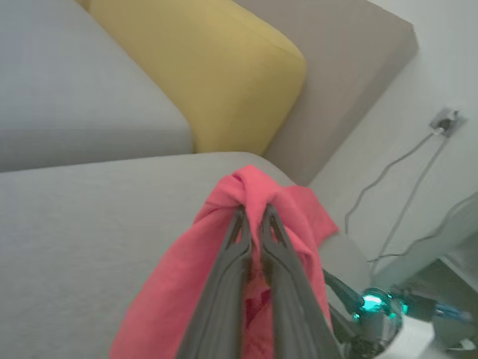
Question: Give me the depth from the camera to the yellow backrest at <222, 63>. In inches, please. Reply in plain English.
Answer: 28.8 inches.

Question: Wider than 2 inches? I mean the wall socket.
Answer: Yes

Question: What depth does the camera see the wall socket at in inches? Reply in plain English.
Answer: That's 31.0 inches.

